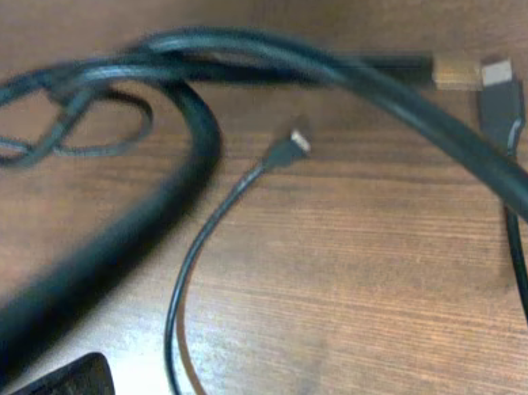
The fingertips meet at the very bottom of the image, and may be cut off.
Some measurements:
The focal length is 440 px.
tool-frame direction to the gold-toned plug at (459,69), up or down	Up
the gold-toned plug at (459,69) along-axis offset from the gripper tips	171 mm
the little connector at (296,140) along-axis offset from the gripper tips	200 mm
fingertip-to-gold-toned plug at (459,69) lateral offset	Right by 66 mm
